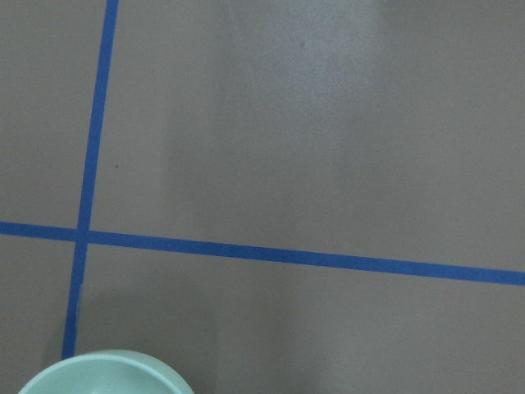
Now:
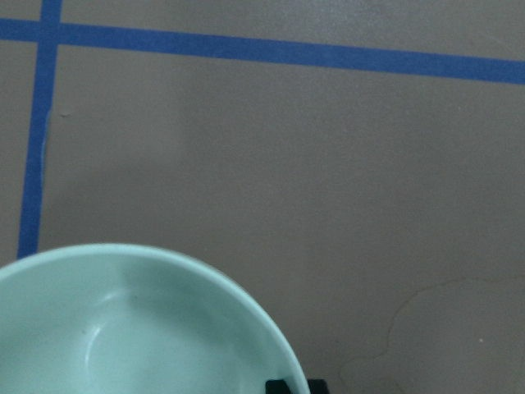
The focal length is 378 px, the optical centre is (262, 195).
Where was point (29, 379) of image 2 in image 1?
out of view
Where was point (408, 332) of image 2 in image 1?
out of view
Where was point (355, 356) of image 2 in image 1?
out of view
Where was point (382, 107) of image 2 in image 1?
[274, 275]
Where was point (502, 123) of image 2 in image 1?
[345, 286]
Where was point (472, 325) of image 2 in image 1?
out of view
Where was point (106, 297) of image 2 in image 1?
out of view
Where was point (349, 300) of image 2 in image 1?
out of view
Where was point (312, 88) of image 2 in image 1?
[231, 264]
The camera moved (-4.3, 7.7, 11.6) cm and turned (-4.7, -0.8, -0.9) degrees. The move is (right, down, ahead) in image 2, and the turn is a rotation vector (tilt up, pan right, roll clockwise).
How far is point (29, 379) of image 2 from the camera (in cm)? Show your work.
In image 1: out of view, so can't triangulate
Depth by eye ~ 16.0 cm
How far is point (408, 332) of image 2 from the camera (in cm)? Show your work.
In image 1: out of view, so can't triangulate
Depth by eye ~ 17.4 cm
